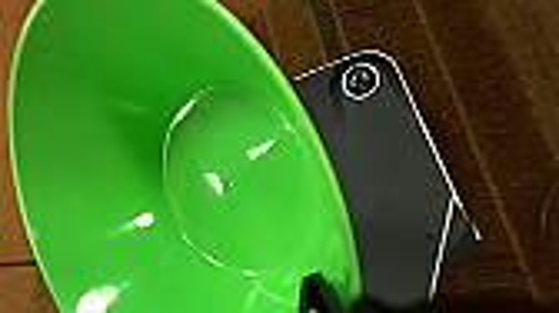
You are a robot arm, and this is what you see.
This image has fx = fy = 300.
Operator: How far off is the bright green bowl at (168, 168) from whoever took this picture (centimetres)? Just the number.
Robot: 18.7
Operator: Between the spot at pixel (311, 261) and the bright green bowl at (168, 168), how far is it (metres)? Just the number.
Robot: 0.104
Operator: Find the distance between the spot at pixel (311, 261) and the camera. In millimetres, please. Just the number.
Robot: 146
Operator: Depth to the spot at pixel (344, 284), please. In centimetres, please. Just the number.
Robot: 10.9
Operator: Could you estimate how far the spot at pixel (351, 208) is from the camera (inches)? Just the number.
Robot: 18.2
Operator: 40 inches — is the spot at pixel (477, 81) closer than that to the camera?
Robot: Yes.
